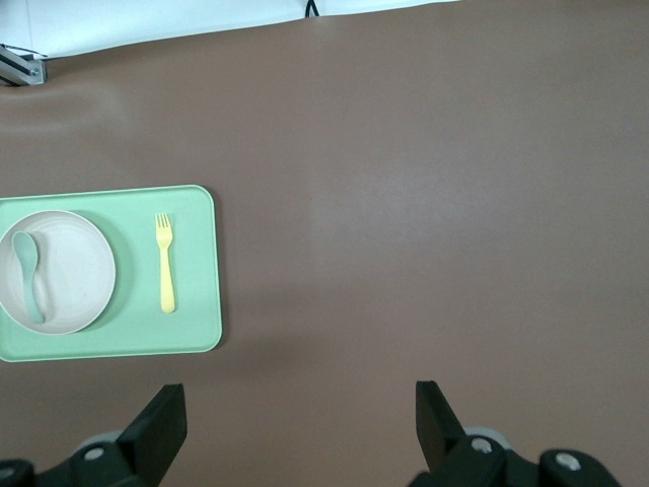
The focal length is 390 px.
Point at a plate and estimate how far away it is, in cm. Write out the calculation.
Location: (75, 269)
Edges: (57, 210), (57, 334)
Apparent size = 334 - 210 = 124 px
Physical size ~ 19.8 cm
Distance = focal length * physical size / apparent size = 390 * 19.8 / 124 = 62.3 cm
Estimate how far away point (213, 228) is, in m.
0.624
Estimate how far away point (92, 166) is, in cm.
63.2
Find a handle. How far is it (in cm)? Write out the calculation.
Location: (167, 301)
Edges: (162, 249), (169, 313)
Apparent size = sqrt((169 - 162)**2 + (313 - 249)**2) = 64 px
Physical size ~ 10.2 cm
Distance = focal length * physical size / apparent size = 390 * 10.2 / 64 = 62.2 cm
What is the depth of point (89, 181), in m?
0.633
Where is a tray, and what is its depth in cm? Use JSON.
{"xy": [132, 327], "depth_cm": 62.8}
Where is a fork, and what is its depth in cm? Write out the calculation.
Location: (163, 227)
Edges: (163, 213), (168, 312)
Apparent size = sqrt((168 - 163)**2 + (312 - 213)**2) = 99 px
Physical size ~ 15.9 cm
Distance = focal length * physical size / apparent size = 390 * 15.9 / 99 = 62.6 cm
